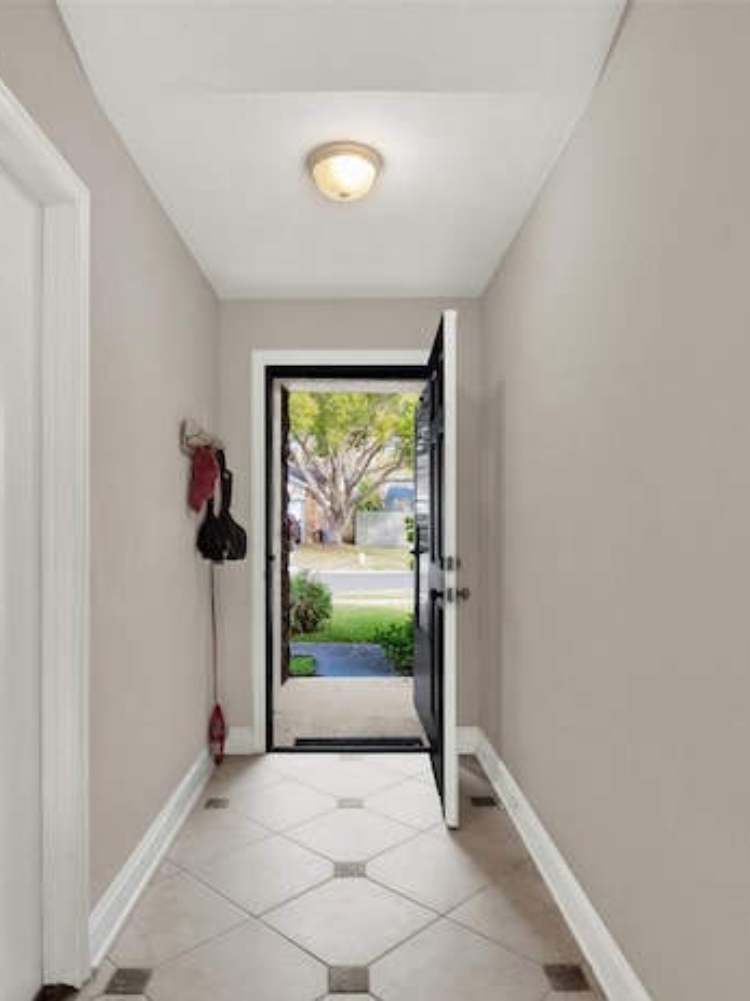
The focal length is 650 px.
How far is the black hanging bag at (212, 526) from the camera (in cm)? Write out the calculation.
Edge pixels: (212, 498), (212, 562)
Real size ≈ 29.6 cm
Apparent size = 562 − 498 = 64 px
Distance from the camera = focal length × real size / apparent size = 650 × 29.6 / 64 = 300.6 cm
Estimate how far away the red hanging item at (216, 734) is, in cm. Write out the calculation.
Edge pixels: (217, 702), (217, 764)
Real size ≈ 30.2 cm
Apparent size = 764 − 702 = 62 px
Distance from the camera = focal length × real size / apparent size = 650 × 30.2 / 62 = 316.6 cm
